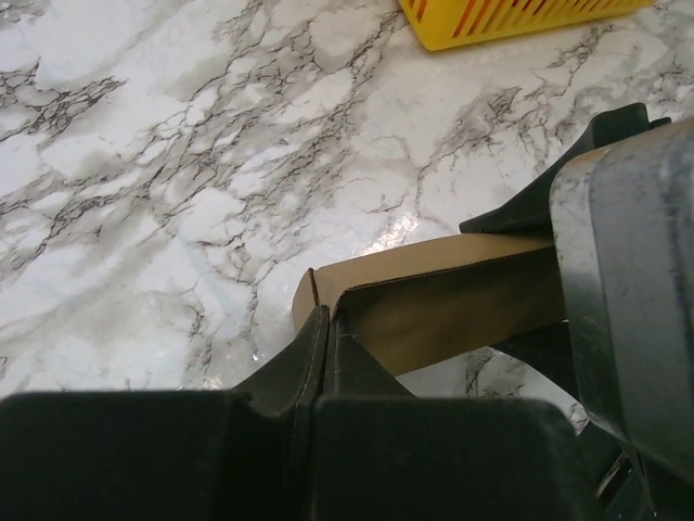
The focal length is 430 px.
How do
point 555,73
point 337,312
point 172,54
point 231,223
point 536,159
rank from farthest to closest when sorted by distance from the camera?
point 555,73, point 536,159, point 172,54, point 231,223, point 337,312

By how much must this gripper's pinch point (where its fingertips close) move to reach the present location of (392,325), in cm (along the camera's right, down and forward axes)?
(2.3, 0.5, 2.0)

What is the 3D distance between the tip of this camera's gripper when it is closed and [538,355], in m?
0.083

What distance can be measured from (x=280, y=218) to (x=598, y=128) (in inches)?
8.34

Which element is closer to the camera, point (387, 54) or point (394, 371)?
point (394, 371)

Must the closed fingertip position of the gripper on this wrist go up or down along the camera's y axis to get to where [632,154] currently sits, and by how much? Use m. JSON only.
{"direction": "up", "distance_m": 0.031}

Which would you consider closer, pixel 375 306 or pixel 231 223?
pixel 375 306

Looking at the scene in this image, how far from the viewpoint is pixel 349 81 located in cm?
32.7

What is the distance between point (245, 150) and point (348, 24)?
0.148 m

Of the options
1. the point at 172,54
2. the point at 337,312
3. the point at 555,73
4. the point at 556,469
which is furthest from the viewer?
the point at 555,73

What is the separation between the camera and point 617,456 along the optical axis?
26.8 centimetres

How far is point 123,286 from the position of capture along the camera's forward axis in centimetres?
24.9

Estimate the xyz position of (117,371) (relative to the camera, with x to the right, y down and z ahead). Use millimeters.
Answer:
(-129, 59, 234)

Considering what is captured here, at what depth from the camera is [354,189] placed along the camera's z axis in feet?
0.974

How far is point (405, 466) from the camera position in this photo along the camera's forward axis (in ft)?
0.098

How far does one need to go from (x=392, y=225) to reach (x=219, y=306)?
125mm

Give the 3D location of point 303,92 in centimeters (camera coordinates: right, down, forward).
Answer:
(-3.5, -12.9, 31.6)

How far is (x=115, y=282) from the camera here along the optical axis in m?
0.249

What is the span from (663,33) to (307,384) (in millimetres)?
519

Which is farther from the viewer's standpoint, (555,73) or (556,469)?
(555,73)

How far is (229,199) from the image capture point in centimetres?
27.9

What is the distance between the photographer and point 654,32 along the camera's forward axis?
16.11 inches

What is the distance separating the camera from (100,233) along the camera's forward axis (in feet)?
0.844

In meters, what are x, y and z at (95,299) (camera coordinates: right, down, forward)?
(-0.148, 0.019, 0.245)

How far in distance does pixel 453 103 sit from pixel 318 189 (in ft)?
0.451

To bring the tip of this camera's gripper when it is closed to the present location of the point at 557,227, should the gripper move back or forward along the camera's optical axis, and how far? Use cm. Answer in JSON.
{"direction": "back", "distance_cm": 9.0}

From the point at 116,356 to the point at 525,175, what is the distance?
30.5cm
